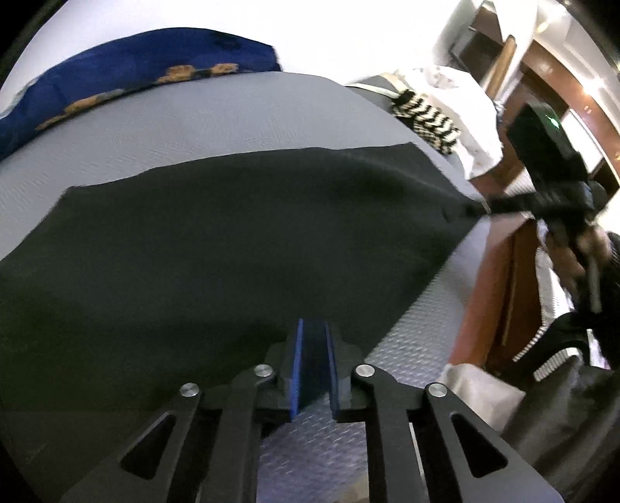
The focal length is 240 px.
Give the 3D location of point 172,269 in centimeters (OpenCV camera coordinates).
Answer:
(-8.6, 0.5, 13.2)

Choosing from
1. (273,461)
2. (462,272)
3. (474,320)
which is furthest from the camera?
(474,320)

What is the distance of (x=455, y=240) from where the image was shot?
0.26 m

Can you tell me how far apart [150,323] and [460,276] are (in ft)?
0.94

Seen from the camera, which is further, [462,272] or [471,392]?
[462,272]

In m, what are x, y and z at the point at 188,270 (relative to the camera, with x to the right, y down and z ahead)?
(-0.075, 0.005, 0.135)

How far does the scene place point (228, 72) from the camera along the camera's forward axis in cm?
34.9

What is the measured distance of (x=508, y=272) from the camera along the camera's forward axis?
1.40 meters

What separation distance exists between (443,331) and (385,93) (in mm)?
840

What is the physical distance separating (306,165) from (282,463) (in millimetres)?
226

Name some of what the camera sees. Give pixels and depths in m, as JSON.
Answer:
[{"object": "grey textured mattress", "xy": [217, 123], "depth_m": 0.247}]

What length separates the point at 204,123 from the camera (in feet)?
0.79

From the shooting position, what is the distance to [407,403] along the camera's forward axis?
6.2cm

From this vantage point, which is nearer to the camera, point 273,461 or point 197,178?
point 273,461

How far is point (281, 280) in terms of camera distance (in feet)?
0.50

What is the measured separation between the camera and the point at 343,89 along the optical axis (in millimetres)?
504

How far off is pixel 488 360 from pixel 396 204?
117.5 cm

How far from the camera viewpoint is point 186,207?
158 mm
